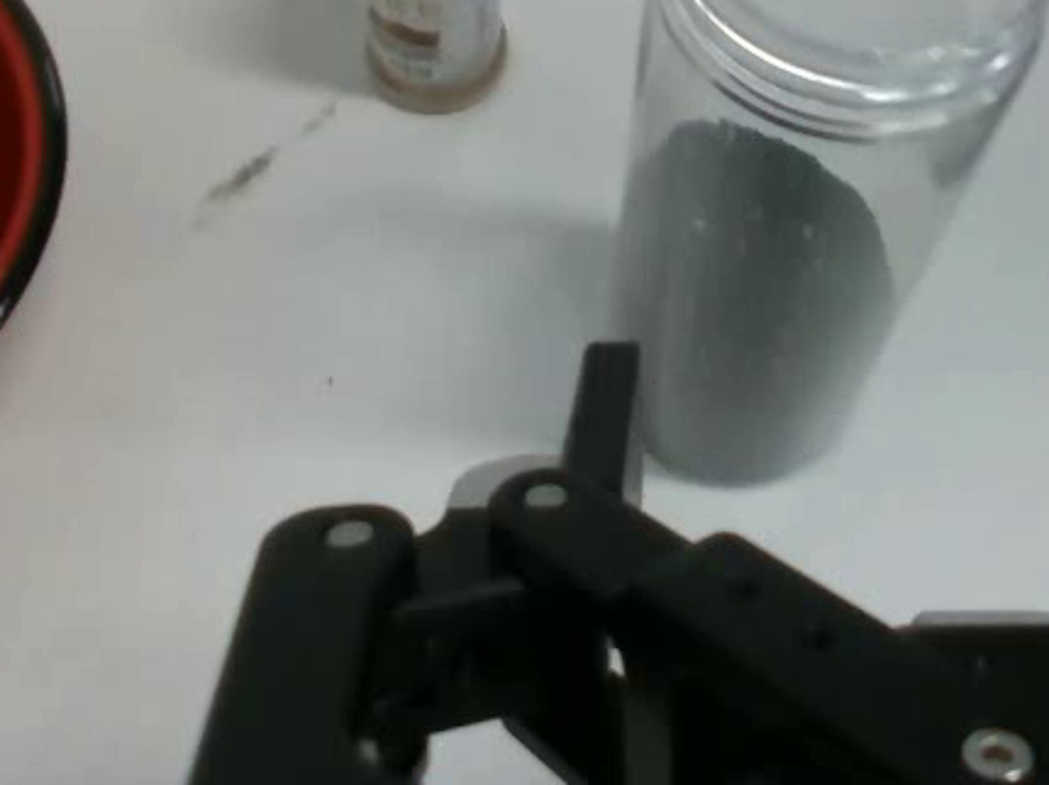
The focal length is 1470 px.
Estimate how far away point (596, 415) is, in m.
0.163
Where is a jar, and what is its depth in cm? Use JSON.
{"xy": [811, 123], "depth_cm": 21.7}
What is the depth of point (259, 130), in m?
0.389
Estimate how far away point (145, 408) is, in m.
0.350
